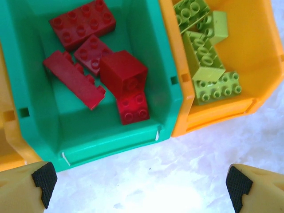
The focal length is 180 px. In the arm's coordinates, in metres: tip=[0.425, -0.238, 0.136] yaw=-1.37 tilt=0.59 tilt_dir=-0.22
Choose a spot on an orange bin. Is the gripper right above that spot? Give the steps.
Orange bin: pixel (253, 53)
Where the gripper would land: (118, 148)
Gap right in the image ≈ 0.148 m
Gap up in the image ≈ 0.107 m
Image right, in the arm's axes = (cos(yaw), sin(yaw)) = (cos(-1.37), sin(-1.37)) = (0.199, -0.980)
Image up, in the arm's axes = (-sin(yaw), cos(yaw)) = (0.980, 0.199)
Move = gap right × image right + gap up × image up = 0.148 × (0.199, -0.980) + 0.107 × (0.980, 0.199) = (0.134, -0.124) m
New position = tip + move = (0.425, -0.238) + (0.134, -0.124) = (0.559, -0.362) m
Distance to move = √(0.134² + (-0.124)²) = 0.183 m
Lined up (within 0.02 m)? 0.183 ≥ 0.02, so no
